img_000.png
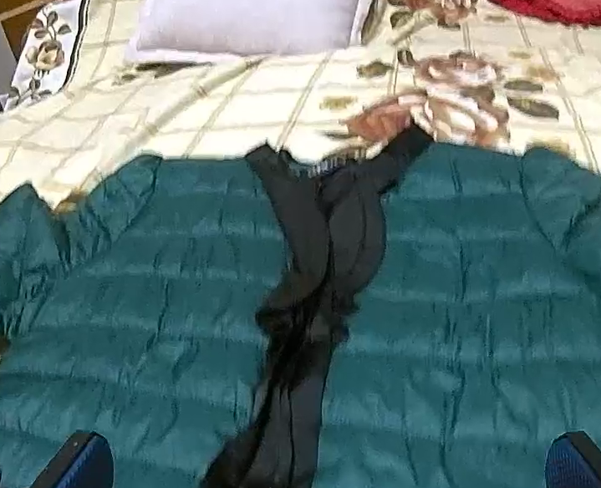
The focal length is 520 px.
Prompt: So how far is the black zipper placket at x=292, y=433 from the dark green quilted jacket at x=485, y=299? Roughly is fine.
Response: roughly 15 cm

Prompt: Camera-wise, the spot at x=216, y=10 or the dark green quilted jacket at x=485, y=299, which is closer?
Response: the dark green quilted jacket at x=485, y=299

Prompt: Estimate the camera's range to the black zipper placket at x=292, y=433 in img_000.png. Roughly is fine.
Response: roughly 26 cm

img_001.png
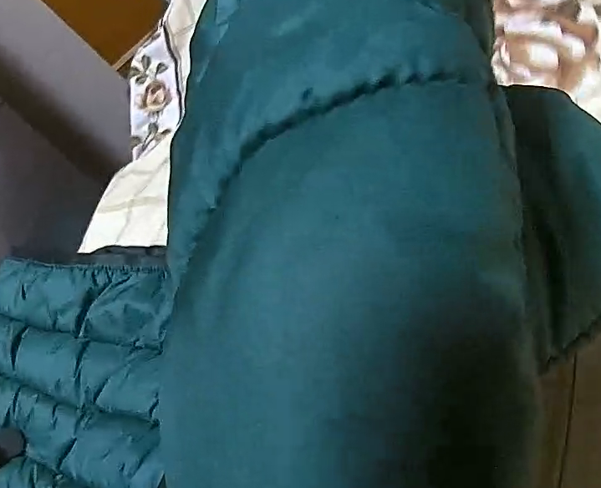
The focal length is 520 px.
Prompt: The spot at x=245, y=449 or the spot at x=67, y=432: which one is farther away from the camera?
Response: the spot at x=67, y=432

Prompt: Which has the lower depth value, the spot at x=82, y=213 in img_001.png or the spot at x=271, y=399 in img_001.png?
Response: the spot at x=271, y=399 in img_001.png

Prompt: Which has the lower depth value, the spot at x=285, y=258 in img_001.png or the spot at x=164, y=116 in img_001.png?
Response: the spot at x=285, y=258 in img_001.png

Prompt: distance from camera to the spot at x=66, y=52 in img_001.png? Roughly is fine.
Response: roughly 149 cm

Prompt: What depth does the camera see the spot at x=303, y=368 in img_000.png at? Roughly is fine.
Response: roughly 29 cm

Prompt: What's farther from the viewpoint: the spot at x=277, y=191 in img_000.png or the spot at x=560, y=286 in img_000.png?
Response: the spot at x=277, y=191 in img_000.png

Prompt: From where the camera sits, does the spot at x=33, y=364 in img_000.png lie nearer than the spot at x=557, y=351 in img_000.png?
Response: no

